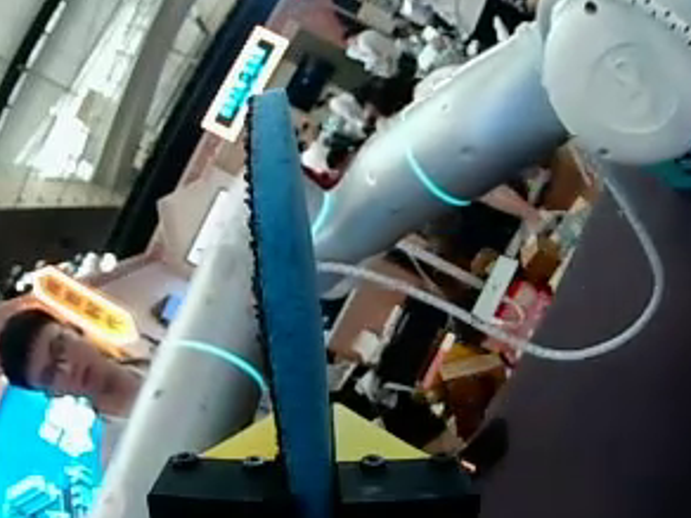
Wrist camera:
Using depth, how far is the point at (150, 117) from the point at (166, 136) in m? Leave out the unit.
0.39
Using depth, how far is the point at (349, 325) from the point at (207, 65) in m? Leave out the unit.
5.60
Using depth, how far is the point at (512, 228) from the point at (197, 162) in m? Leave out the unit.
5.60
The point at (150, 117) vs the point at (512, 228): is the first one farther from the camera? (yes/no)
yes
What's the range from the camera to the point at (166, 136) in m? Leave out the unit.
6.97
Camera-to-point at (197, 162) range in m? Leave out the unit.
7.14
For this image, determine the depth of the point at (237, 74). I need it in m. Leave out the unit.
6.84
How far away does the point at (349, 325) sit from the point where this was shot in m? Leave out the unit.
2.75
